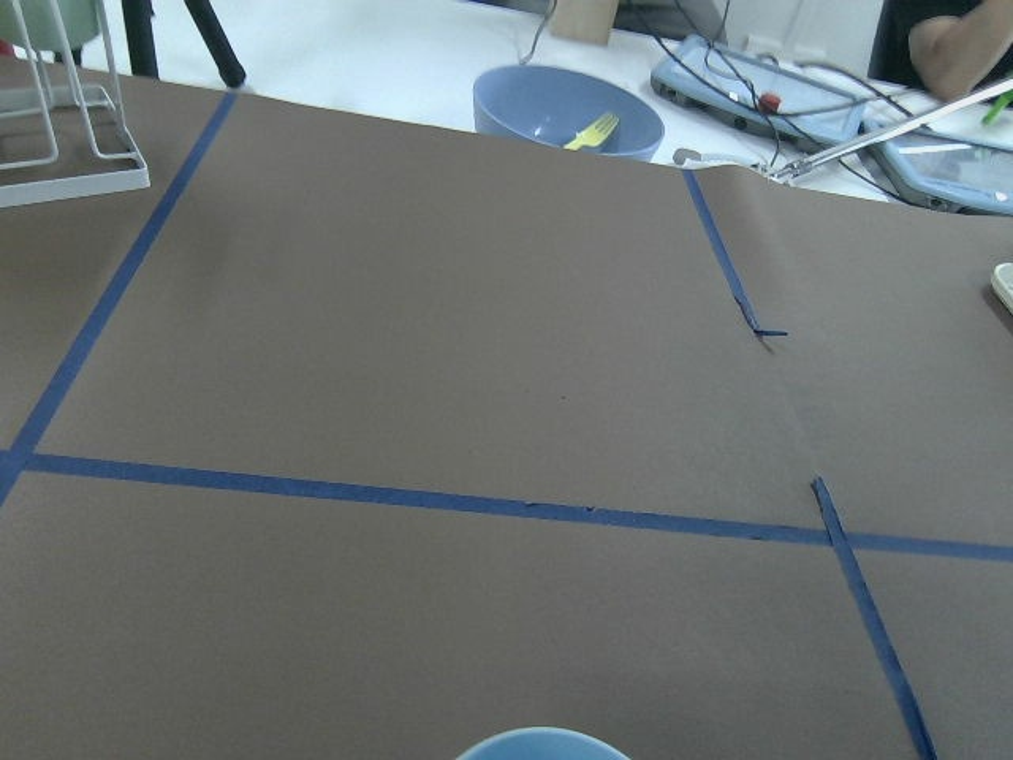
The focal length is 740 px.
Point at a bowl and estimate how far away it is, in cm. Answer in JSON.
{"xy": [540, 103], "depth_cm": 81.2}
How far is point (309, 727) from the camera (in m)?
0.271
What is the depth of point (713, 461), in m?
0.414
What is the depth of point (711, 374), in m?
0.471
